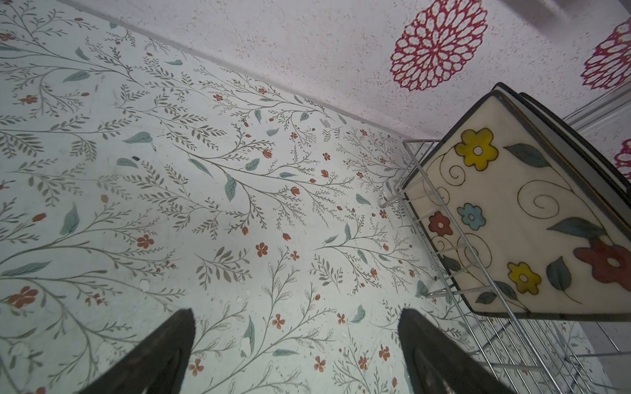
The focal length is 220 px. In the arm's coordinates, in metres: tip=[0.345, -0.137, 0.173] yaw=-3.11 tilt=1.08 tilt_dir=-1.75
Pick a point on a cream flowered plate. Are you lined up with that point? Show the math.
Cream flowered plate: pixel (511, 222)
Spot straight below the gripper: (232, 338)
Offset right in the image ~ 0.269 m
Offset up in the image ~ 0.101 m
Image right, in the arm's axes = (cos(yaw), sin(yaw)) = (cos(-3.11), sin(-3.11)) = (-1.000, -0.032)
Image up, in the arm's axes = (-sin(yaw), cos(yaw)) = (0.032, -1.000)
Move = offset right * image right + offset up * image up = 0.269 * (-1.000, -0.032) + 0.101 * (0.032, -1.000) = (-0.266, -0.110) m
Goal = tip + move = (0.345, -0.137) + (-0.266, -0.110) = (0.079, -0.247) m
Distance to move = sqrt((-0.266)**2 + (-0.110)**2) = 0.288 m
Lined up (within 0.02 m)? 0.288 >= 0.02, so no
